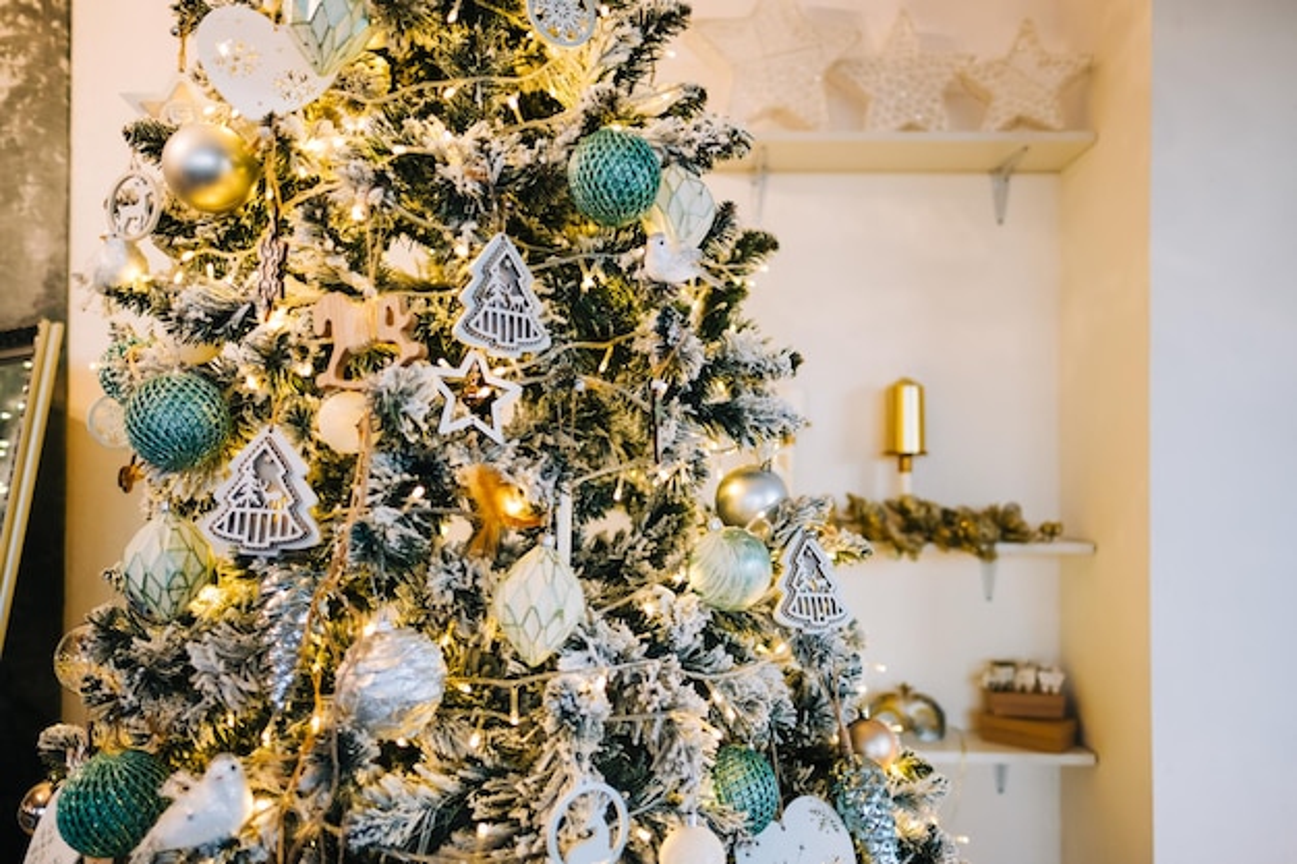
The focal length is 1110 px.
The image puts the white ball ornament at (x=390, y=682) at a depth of 82.0cm.
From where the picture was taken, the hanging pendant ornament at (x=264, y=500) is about 87.7cm away.
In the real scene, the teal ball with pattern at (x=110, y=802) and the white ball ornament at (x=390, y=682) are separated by 25.1cm, point to point.
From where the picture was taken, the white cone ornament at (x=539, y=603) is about 87.0cm away.
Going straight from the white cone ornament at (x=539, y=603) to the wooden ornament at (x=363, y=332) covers 26.6cm.
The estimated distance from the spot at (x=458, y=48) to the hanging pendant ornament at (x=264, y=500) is 42.9cm.
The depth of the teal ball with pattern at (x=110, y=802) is 86.1cm.
